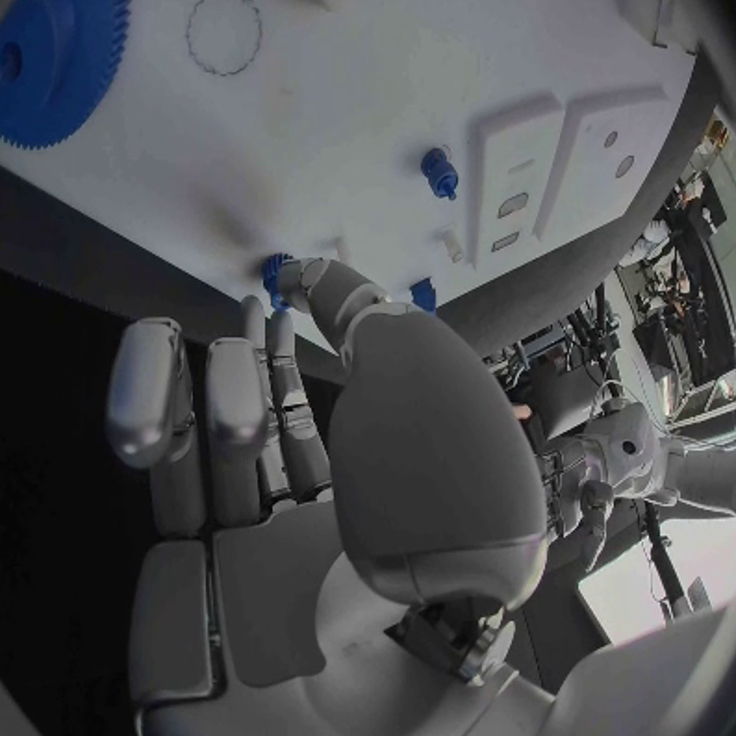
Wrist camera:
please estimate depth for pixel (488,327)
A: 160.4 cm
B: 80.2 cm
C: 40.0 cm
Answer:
C
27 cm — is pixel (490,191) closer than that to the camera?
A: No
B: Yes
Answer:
B
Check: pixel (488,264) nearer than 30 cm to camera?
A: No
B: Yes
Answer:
B
